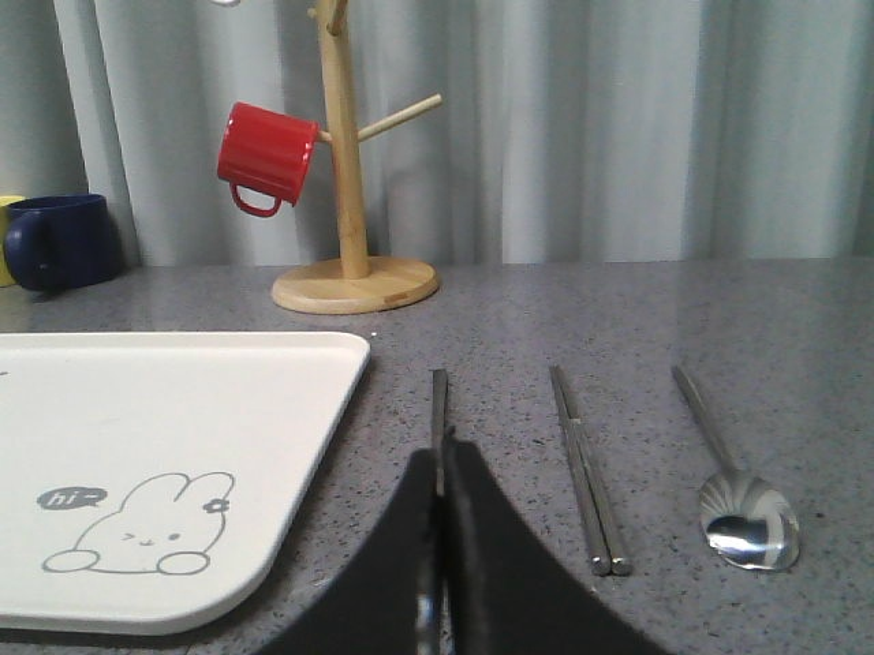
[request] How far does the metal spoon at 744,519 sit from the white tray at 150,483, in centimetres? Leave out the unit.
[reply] 26.6
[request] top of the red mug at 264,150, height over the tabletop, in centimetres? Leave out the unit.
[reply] 15.4
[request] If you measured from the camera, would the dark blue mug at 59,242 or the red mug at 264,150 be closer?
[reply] red mug
